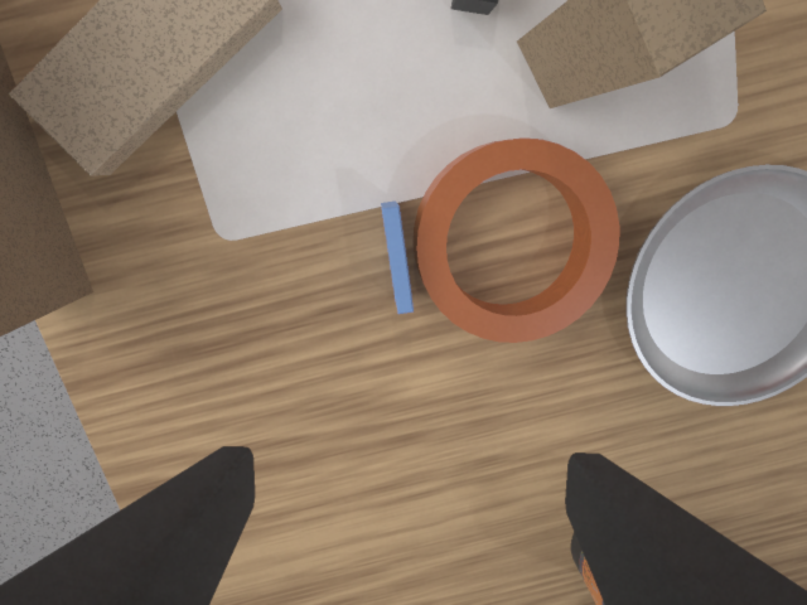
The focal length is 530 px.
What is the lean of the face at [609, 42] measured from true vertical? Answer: 0 degrees
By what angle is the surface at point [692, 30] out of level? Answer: 0 degrees
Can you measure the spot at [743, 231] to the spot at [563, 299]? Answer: 11.7 centimeters
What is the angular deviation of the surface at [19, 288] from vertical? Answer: 0 degrees
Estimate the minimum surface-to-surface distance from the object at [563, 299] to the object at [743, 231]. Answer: 1.6 centimeters
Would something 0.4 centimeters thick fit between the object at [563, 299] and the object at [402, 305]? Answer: yes
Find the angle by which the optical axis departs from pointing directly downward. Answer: 15 degrees
